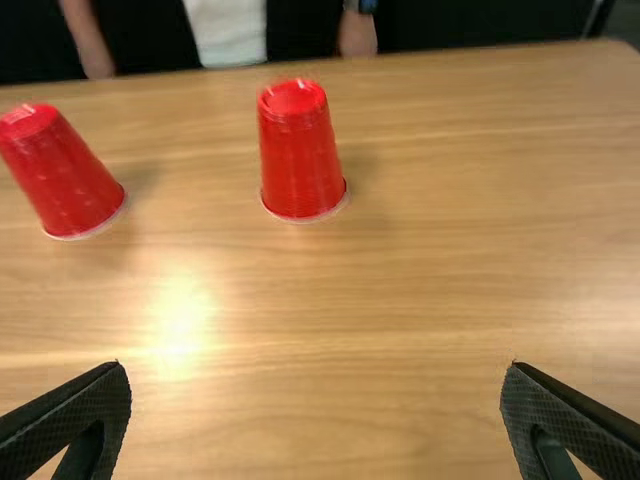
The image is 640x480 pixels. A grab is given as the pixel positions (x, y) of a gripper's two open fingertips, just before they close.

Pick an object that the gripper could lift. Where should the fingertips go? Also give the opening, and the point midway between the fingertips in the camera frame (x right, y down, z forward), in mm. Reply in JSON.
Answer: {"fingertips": [[247, 138], [342, 126]], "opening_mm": 90, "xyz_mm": [-18, -103, 366]}

